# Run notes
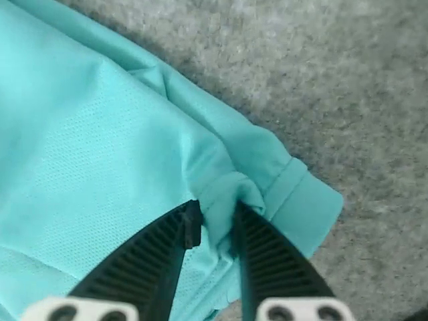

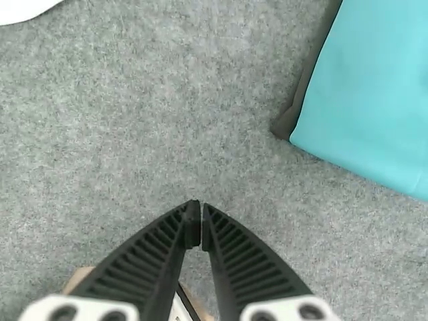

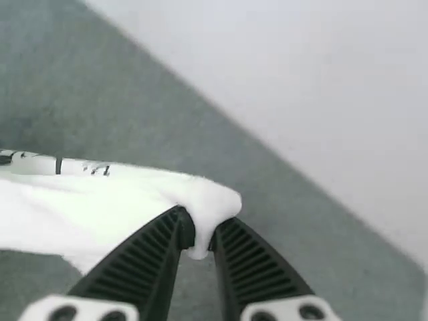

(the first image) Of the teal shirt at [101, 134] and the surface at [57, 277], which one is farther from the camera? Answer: the surface at [57, 277]
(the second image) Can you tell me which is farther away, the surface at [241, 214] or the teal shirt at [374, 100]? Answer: the surface at [241, 214]
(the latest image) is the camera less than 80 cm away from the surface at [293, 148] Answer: yes
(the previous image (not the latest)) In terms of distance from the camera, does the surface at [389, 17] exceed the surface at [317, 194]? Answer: no
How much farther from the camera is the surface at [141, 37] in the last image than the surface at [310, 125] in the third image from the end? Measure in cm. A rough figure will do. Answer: 28 cm
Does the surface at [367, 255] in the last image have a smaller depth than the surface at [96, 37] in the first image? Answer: no
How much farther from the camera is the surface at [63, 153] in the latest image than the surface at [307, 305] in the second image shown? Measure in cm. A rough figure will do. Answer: 26 cm
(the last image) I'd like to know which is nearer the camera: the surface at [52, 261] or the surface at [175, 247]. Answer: the surface at [175, 247]
